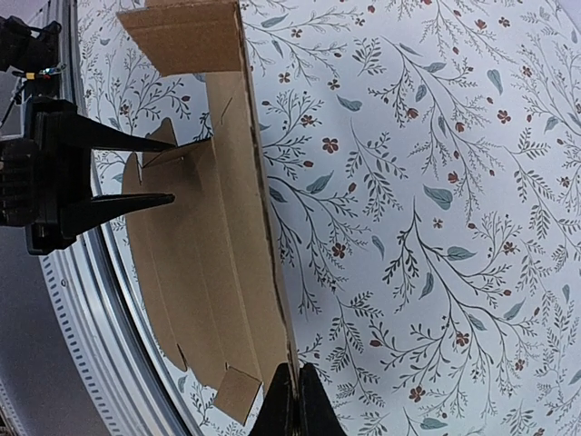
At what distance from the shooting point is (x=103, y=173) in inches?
13.82

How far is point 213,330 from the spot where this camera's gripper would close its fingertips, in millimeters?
172

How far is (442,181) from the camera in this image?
0.284m

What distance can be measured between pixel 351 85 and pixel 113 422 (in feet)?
1.795

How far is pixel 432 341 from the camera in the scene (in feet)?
0.908

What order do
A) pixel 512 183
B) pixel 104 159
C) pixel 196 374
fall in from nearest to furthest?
pixel 512 183, pixel 196 374, pixel 104 159

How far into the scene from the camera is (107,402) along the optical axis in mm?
334

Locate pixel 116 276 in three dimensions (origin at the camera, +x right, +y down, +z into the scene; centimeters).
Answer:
(-22.1, 7.6, 34.3)

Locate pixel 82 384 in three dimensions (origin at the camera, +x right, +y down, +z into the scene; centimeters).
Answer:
(-31.5, 25.2, 34.3)

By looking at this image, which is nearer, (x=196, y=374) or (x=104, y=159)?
(x=196, y=374)

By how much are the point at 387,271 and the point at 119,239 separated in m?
0.311

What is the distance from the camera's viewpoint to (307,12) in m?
0.317

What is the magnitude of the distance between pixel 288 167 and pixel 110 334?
31.2 cm

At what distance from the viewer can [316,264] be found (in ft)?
0.986

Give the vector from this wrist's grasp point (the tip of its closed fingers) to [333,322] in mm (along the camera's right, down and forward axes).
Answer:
(40, 52, 202)

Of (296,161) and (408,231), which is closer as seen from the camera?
(408,231)

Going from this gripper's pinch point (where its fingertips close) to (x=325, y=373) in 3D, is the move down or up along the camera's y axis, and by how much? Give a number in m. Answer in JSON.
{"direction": "down", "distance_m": 0.111}

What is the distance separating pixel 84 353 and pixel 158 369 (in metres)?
0.131

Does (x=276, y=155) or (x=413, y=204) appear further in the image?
(x=276, y=155)

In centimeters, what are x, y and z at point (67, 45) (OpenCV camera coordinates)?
(-39.6, -30.1, 38.9)

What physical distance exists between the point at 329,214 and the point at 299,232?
0.034 metres

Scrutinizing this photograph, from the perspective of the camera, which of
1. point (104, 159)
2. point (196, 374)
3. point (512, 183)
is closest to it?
point (512, 183)

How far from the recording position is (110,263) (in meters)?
0.347

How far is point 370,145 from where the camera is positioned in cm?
29.8

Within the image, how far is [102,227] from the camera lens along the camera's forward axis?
1.145 feet

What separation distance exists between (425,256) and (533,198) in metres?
0.145

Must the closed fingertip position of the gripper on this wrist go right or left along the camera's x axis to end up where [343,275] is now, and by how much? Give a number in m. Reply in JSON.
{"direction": "right", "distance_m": 0.049}
